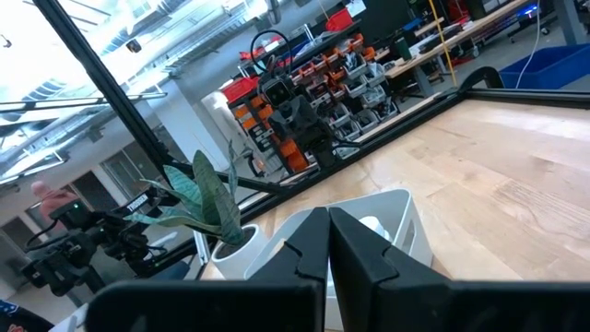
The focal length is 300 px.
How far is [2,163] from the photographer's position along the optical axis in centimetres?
408.4

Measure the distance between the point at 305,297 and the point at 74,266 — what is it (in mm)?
840

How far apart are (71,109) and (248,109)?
3.03 m

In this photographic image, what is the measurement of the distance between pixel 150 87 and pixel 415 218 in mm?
5043

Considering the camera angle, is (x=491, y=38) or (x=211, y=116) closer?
(x=491, y=38)

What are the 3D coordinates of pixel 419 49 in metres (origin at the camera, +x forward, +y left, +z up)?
(2.270, -0.948, 0.901)

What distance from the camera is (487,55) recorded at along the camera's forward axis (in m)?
3.52

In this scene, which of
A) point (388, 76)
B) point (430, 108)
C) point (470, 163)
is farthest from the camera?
point (388, 76)

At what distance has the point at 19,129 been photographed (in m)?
4.07

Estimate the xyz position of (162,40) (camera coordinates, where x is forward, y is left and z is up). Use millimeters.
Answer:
(4072, 1833, 1745)

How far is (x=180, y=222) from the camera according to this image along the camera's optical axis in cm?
42.8

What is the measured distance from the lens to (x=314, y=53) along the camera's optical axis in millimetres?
2210

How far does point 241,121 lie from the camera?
2.75 m

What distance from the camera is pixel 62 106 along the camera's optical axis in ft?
12.65

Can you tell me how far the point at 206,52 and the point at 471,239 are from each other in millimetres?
4859

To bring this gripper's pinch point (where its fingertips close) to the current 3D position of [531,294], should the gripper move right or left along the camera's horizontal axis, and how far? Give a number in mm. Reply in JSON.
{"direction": "right", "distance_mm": 17}

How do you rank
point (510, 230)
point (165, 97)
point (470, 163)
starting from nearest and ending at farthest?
1. point (510, 230)
2. point (470, 163)
3. point (165, 97)

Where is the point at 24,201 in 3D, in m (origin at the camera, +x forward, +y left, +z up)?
(4.128, 3.798, -0.480)

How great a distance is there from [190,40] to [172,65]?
49.2 cm

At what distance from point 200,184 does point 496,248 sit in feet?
1.20

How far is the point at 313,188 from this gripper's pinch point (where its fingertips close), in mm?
645

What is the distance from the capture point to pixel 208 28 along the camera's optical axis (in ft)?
14.31

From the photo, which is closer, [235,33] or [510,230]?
[510,230]

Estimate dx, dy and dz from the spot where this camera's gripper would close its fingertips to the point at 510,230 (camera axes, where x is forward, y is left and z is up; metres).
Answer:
(0.205, -0.217, -0.048)

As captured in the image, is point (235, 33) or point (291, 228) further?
point (235, 33)

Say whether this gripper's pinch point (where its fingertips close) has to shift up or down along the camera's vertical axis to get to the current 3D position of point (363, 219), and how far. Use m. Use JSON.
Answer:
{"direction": "down", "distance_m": 0.042}

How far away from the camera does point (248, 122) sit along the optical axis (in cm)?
273.6
